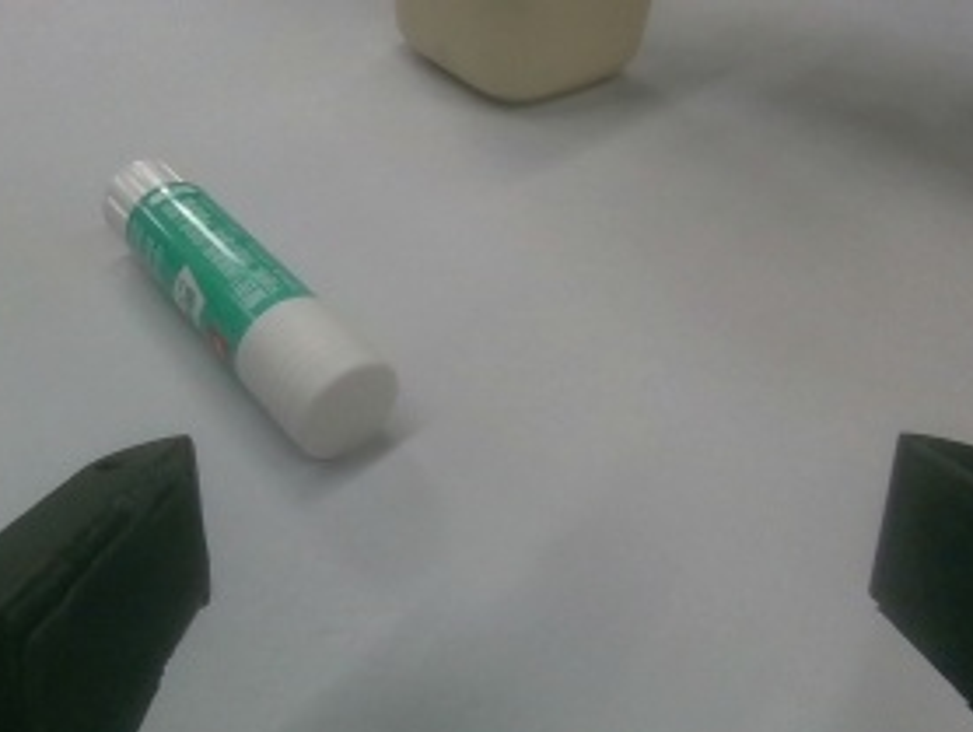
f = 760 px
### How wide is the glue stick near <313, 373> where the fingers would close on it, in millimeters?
approx. 23 millimeters

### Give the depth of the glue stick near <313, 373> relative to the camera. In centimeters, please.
approx. 15.5 centimeters

